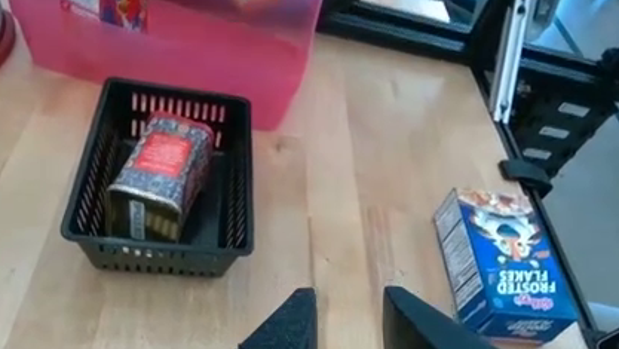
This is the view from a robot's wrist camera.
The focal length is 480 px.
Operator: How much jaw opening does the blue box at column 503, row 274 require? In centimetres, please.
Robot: 8.3 cm.
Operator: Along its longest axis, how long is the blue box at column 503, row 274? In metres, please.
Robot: 0.123 m.
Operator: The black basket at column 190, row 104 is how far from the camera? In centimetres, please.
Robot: 37.3 cm.
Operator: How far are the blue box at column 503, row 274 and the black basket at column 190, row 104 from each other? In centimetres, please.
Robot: 26.9 cm.
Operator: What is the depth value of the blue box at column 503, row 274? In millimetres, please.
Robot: 353 mm.
